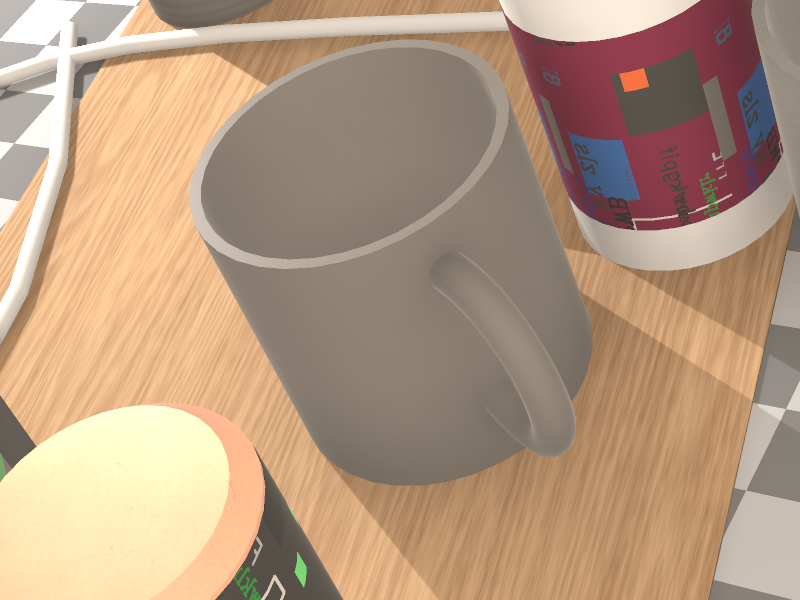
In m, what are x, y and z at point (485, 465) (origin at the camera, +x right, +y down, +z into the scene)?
(0.021, 0.041, 0.445)

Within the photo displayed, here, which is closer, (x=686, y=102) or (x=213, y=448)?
(x=213, y=448)

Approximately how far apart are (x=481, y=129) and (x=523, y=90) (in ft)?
0.328

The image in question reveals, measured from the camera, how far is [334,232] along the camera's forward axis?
1.587ft

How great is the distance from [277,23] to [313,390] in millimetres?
210

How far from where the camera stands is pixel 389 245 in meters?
0.395

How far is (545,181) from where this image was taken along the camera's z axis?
51.6cm

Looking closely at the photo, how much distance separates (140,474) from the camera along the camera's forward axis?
0.942ft

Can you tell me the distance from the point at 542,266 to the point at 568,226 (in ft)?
0.233

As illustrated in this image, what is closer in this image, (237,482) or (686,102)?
(237,482)

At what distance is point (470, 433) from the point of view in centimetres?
43.7

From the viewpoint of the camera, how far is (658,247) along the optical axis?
1.538ft

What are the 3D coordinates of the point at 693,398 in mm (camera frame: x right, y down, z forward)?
(72, 24, 440)

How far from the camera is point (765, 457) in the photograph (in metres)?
0.421

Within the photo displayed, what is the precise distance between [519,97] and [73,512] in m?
0.292

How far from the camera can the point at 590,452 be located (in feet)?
1.439
